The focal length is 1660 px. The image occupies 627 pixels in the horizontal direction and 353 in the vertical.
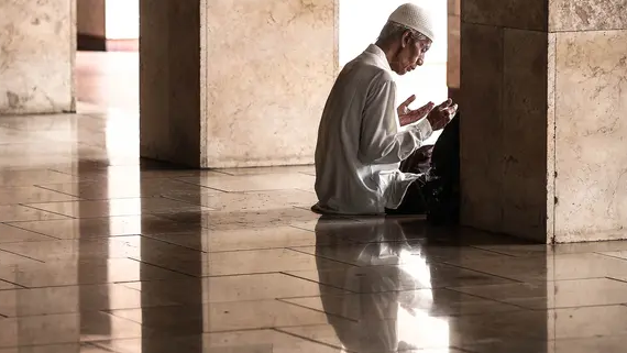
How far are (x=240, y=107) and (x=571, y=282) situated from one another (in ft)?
14.9

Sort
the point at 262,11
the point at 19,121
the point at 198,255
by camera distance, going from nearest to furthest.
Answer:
1. the point at 198,255
2. the point at 262,11
3. the point at 19,121

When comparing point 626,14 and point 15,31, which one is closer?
point 626,14

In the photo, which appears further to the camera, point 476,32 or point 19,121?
point 19,121

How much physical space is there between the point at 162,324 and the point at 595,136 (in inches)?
120

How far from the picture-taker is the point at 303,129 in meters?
12.1

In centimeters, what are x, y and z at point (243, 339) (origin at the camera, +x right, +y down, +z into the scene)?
(-28, 64, 656)

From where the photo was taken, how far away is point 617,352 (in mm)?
6381

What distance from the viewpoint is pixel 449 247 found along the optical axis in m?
8.69

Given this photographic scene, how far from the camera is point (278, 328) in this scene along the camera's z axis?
675cm

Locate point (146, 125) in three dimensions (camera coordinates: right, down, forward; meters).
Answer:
(-1.25, -0.38, 12.51)

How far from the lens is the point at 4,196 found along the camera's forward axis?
10.3 metres

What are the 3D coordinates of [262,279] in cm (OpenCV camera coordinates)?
(-24, 48, 778)

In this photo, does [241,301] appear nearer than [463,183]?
Yes

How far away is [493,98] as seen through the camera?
9.10 meters

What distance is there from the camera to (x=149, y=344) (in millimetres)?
6457

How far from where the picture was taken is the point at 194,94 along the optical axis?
1182 centimetres

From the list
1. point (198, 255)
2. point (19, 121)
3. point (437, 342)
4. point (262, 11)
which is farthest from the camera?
point (19, 121)

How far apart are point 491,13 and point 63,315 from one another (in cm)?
326

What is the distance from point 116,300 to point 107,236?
1662 millimetres

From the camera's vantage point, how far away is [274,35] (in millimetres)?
11934

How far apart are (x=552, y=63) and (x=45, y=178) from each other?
3.97 m

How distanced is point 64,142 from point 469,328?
6.86 meters
